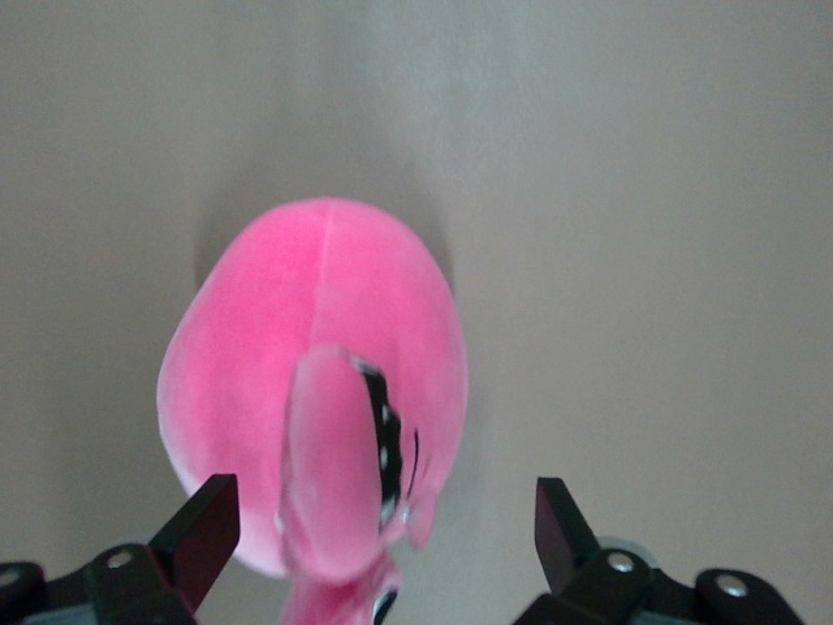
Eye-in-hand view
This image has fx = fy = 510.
For pointing at the pink toy near (314, 380), the required shift in the wrist image is up.
The arm's lateral step to align the jaws with the pink toy near (314, 380) is 2.4 centimetres to the left.
